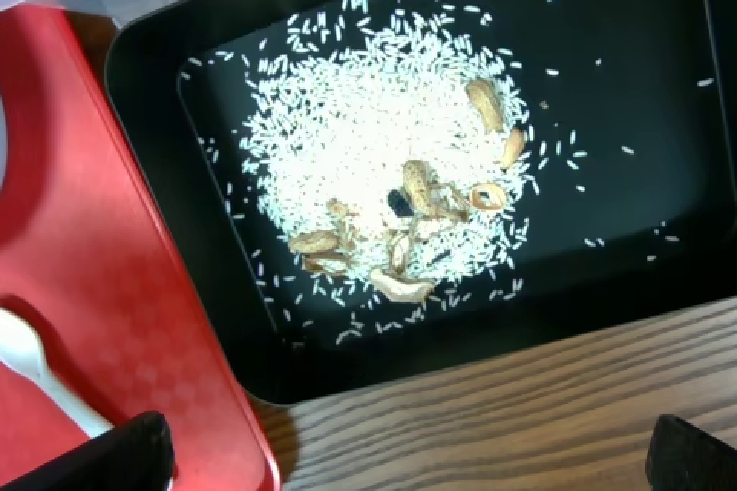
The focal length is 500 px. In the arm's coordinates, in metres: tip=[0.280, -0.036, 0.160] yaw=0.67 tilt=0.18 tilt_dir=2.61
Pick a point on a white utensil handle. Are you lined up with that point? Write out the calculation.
White utensil handle: at (88, 419)
Where the gripper would land: (432, 241)
Error right in the image ≈ -0.205 m
Error up in the image ≈ -0.116 m
Image right, in the arm's axes = (cos(yaw), sin(yaw)) = (cos(0.67), sin(0.67)) = (0.784, 0.621)
Image up, in the arm's axes = (-sin(yaw), cos(yaw)) = (-0.621, 0.784)
Move = error right × image right + error up × image up = -0.205 × (0.784, 0.621) + (-0.116) × (-0.621, 0.784) = (-0.089, -0.218) m
Target = tip + move = (0.280, -0.036) + (-0.089, -0.218) = (0.191, -0.254) m
Length of the move = √((-0.089)² + (-0.218)²) = 0.235 m
Lined up (within 0.02 m)? 0.235 ≥ 0.02, so no
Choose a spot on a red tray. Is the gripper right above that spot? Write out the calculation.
Red tray: at (68, 258)
Where the gripper would land: (432, 241)
Error right in the image ≈ -0.206 m
Error up in the image ≈ -0.017 m
Image right, in the arm's axes = (cos(yaw), sin(yaw)) = (cos(0.67), sin(0.67)) = (0.784, 0.621)
Image up, in the arm's axes = (-sin(yaw), cos(yaw)) = (-0.621, 0.784)
Move = error right × image right + error up × image up = -0.206 × (0.784, 0.621) + (-0.017) × (-0.621, 0.784) = (-0.151, -0.141) m
Target = tip + move = (0.280, -0.036) + (-0.151, -0.141) = (0.129, -0.177) m
Length of the move = √((-0.151)² + (-0.141)²) = 0.207 m
Lined up (within 0.02 m)? 0.207 ≥ 0.02, so no
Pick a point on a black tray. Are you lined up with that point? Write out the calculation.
Black tray: at (711, 187)
Where the gripper would land: (432, 241)
Error right in the image ≈ 0.133 m
Error up in the image ≈ 0.030 m
Image right, in the arm's axes = (cos(yaw), sin(yaw)) = (cos(0.67), sin(0.67)) = (0.784, 0.621)
Image up, in the arm's axes = (-sin(yaw), cos(yaw)) = (-0.621, 0.784)
Move = error right × image right + error up × image up = 0.133 × (0.784, 0.621) + 0.030 × (-0.621, 0.784) = (0.086, 0.106) m
Target = tip + move = (0.280, -0.036) + (0.086, 0.106) = (0.366, 0.070) m
Length of the move = √(0.086² + 0.106²) = 0.136 m
Lined up (within 0.02 m)? 0.136 ≥ 0.02, so no
